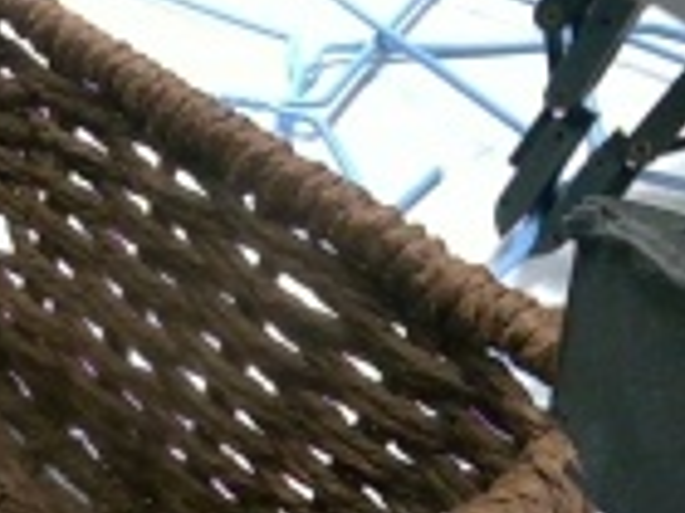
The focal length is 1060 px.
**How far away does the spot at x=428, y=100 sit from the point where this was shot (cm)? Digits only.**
40.4

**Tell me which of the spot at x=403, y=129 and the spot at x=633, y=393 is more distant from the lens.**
spot at x=403, y=129

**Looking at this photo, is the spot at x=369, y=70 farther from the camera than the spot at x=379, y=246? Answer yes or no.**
Yes.

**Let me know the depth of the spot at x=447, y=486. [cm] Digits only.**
16.6

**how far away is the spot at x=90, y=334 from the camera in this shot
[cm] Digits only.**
21.6

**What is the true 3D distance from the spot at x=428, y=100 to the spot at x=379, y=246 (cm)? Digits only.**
25.4

